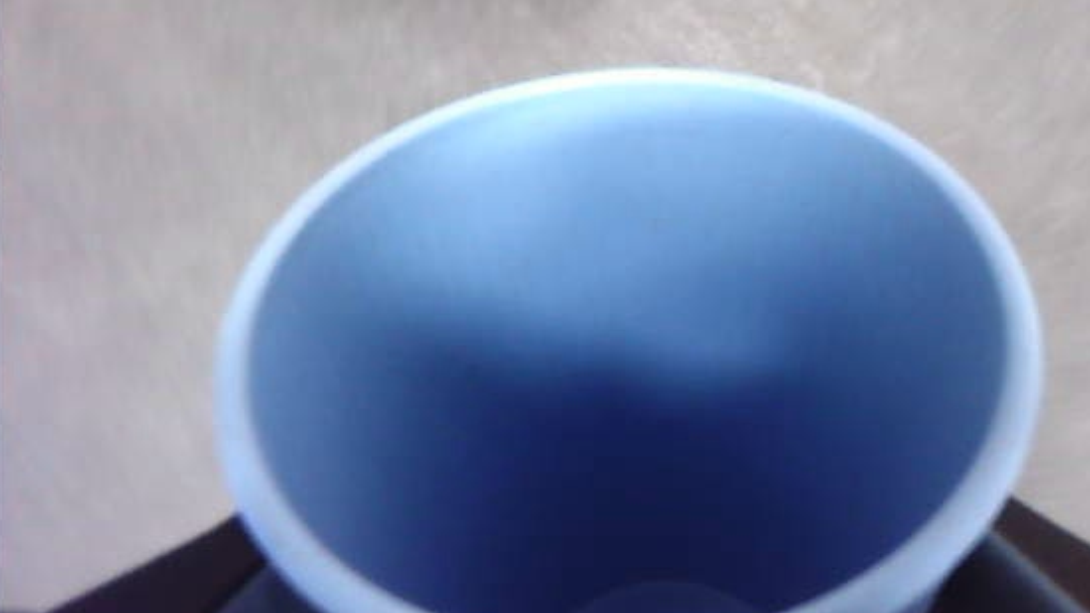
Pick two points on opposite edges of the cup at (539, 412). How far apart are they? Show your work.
Real size ≈ 7.3 cm
Edge pixels: (217, 412), (1035, 412)
Apparent size = 1035 - 217 = 818 px
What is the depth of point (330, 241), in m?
0.10
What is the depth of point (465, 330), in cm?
12.3
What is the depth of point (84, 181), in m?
0.20
